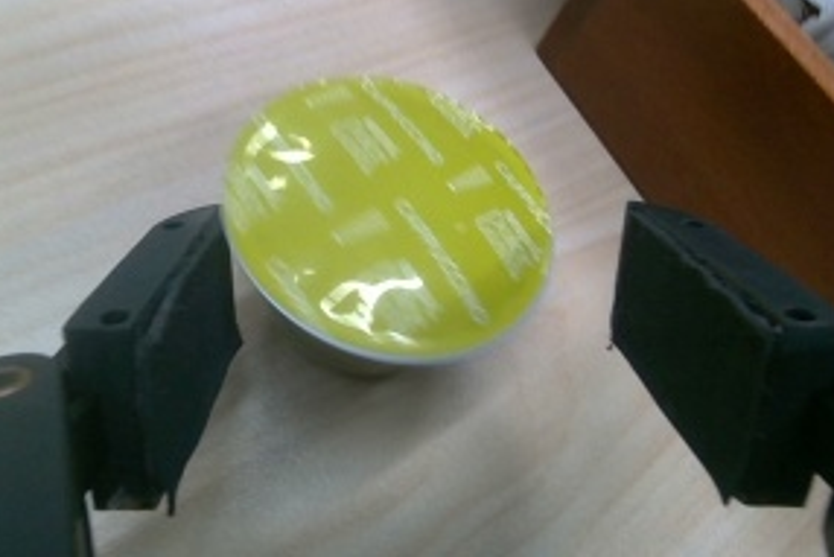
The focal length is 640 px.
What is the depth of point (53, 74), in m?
0.14
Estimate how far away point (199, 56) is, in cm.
14.7
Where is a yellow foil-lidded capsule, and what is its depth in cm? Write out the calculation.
Pixel: (389, 231)
Endpoints: (291, 91), (480, 346)
Apparent span = sqrt((480 - 291)^2 + (346 - 91)^2) = 317 px
Actual span: about 4.6 cm
Distance from the camera = focal length * actual span / apparent span = 640 * 4.6 / 317 = 9.3 cm
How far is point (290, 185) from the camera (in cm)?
8.5
